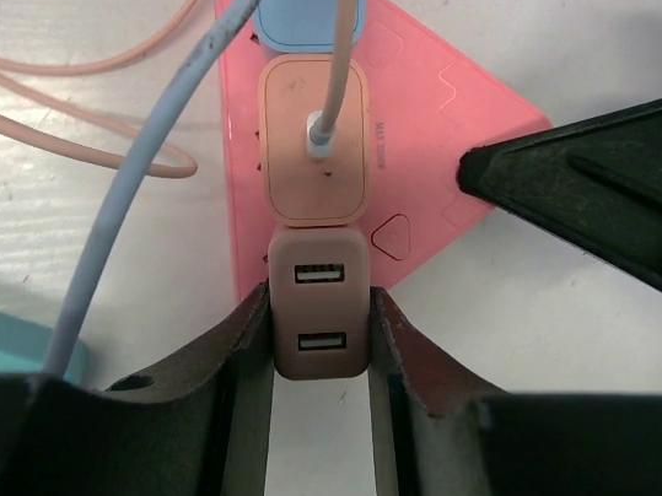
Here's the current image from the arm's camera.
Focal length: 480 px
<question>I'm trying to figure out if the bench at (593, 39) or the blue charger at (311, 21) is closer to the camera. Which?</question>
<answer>the blue charger</answer>
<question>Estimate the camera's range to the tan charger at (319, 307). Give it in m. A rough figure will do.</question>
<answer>about 0.12 m</answer>
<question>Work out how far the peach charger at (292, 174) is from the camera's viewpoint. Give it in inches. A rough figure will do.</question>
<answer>about 5 in</answer>
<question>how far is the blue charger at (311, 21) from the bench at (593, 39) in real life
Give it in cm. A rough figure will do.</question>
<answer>about 20 cm</answer>
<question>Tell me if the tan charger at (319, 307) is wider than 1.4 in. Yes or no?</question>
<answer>no</answer>
